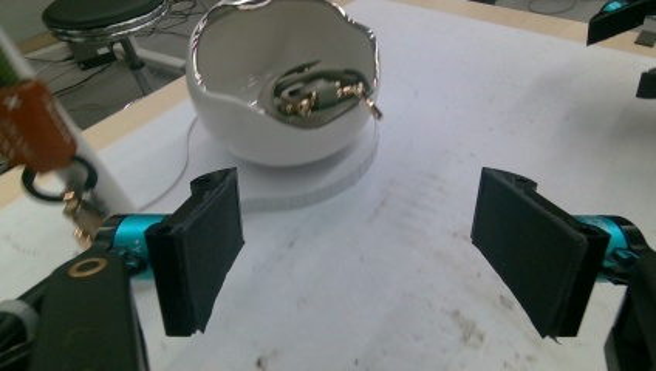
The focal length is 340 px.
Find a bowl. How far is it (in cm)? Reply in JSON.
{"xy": [256, 122], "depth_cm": 19.9}
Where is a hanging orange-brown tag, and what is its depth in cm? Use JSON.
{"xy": [30, 122], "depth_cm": 13.4}
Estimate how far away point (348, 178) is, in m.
0.26
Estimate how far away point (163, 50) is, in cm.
169.4
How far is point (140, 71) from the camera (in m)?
1.08
